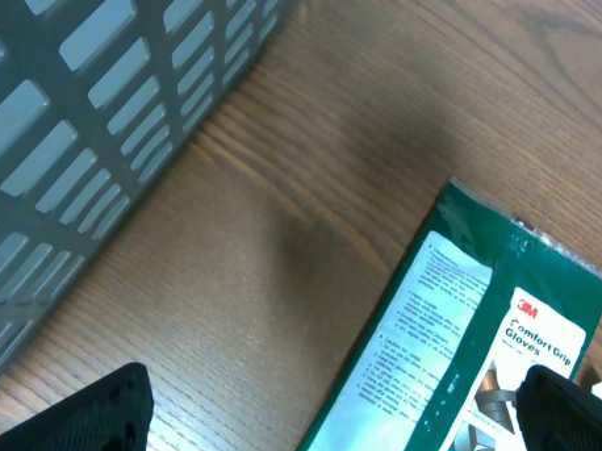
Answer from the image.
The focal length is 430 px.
- What is the depth value of the grey basket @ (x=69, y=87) in millimeters?
- 118 mm
- How far off is the package from the hand's fingertips in millimeters?
- 214 mm
- The grey basket — how much sideways and how much up or down to line up in millimeters?
- Left 73 mm, up 58 mm
